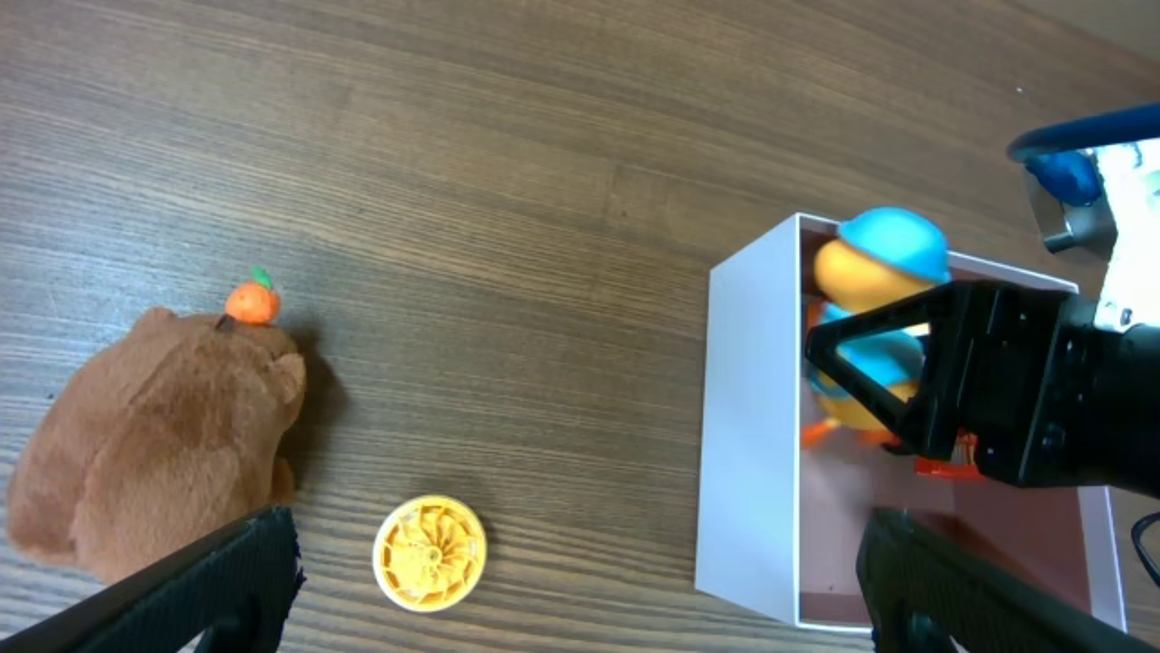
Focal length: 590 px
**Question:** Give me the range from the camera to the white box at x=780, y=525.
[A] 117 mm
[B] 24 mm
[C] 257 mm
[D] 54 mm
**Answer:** [C] 257 mm

